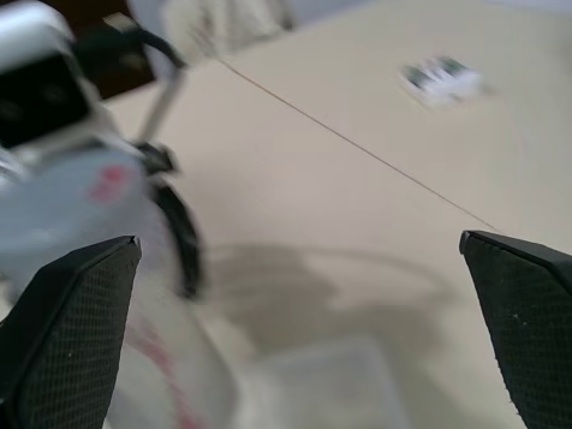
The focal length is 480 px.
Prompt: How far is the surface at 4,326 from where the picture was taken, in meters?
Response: Approx. 0.064 m

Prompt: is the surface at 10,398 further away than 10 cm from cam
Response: No

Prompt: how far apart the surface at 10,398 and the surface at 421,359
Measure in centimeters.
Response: Approx. 27.0 cm

